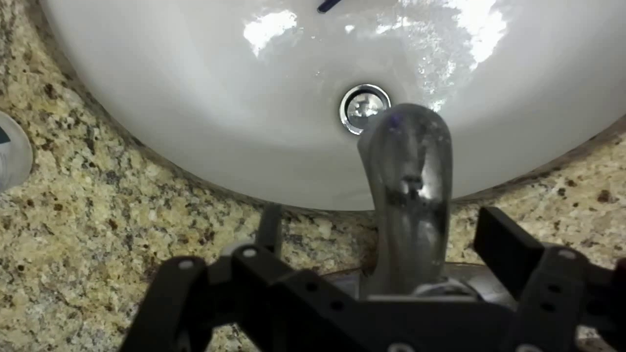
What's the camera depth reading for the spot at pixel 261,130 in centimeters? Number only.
34

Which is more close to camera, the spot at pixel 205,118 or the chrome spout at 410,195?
chrome spout at 410,195

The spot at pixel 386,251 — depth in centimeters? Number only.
17

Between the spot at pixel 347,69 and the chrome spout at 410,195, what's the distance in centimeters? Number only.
22

